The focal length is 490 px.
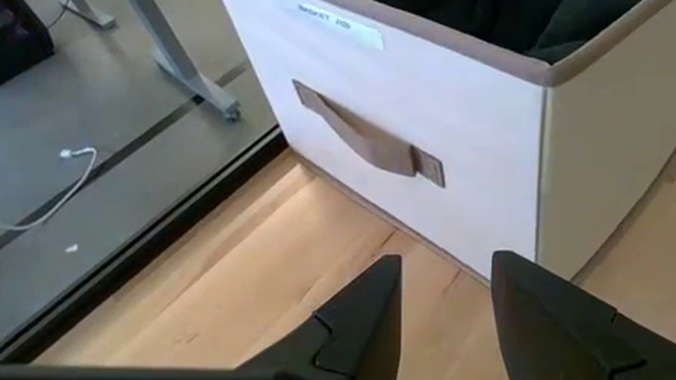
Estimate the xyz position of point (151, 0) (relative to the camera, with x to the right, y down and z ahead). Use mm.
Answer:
(-656, -675, 1827)

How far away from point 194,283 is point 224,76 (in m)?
1.791

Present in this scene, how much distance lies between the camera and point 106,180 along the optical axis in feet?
6.091

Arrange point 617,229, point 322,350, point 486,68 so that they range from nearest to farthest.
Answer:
point 322,350, point 486,68, point 617,229

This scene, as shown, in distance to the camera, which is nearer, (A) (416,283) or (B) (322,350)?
(B) (322,350)

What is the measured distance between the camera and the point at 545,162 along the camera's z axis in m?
0.205

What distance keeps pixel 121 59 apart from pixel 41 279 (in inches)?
47.17

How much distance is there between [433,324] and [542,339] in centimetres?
27.8

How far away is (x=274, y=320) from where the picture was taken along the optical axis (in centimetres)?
38.0

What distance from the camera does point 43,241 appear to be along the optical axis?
1.740 metres

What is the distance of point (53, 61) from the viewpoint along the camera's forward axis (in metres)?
2.617

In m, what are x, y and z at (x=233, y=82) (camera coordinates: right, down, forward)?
(-0.415, -0.435, 2.046)

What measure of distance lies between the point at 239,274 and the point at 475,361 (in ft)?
0.666

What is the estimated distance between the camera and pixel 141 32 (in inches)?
101.15

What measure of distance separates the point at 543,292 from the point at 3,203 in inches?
88.48

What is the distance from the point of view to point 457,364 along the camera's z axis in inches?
12.55

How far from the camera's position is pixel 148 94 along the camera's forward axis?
2.157 metres

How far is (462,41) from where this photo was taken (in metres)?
0.196

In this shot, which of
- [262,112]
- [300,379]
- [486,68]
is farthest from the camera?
[262,112]

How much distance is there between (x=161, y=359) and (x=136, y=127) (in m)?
1.795

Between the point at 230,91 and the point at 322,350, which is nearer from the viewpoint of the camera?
the point at 322,350

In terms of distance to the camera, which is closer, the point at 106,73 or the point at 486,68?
the point at 486,68

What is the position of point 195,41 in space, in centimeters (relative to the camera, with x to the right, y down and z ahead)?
(-64.7, -68.4, 234.6)
